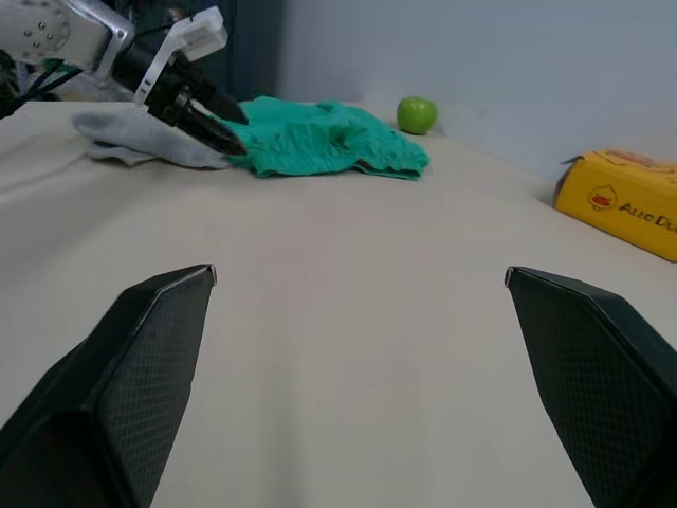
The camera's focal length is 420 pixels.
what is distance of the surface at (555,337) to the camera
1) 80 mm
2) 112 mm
1
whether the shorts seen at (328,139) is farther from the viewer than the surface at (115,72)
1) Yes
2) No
1
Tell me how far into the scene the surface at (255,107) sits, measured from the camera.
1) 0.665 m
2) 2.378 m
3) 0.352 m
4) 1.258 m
1
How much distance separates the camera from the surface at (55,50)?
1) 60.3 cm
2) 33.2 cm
2
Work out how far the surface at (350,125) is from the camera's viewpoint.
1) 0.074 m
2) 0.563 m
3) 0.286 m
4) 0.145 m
2
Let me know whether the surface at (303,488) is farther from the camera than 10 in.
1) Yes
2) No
2
